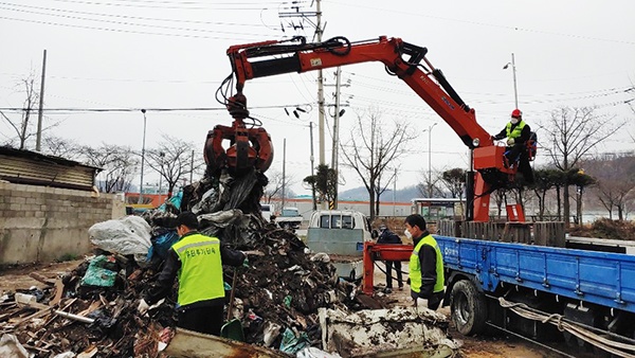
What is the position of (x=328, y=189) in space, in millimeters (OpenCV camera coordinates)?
(570, 515, 22812)

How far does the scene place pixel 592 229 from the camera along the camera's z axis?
1920 cm

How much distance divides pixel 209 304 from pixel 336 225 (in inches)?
313

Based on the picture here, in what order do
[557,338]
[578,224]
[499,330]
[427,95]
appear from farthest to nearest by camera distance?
[578,224] > [427,95] > [499,330] > [557,338]

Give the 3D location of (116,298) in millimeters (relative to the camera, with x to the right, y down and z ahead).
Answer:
(-2635, 1564, 5848)

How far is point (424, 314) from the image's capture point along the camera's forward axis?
15.1 ft

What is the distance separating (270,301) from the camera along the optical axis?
6.00m

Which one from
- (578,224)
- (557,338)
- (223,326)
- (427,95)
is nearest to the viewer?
(223,326)

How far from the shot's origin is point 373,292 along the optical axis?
319 inches

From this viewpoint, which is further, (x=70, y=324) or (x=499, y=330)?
(x=499, y=330)

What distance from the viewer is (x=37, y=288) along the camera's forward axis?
23.2ft

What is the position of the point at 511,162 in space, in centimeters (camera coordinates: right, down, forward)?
(331, -28, 757)

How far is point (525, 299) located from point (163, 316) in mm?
4595

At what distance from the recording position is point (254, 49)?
7414 millimetres

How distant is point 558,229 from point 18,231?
43.6 feet

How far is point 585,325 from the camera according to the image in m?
4.67

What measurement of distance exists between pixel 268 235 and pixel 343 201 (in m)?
51.7

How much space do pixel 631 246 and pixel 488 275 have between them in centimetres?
195

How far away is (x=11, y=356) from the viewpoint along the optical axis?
15.4ft

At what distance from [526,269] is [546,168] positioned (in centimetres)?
1984

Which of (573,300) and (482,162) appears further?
(482,162)

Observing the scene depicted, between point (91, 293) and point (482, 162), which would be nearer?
point (91, 293)

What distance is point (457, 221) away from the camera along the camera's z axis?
316 inches
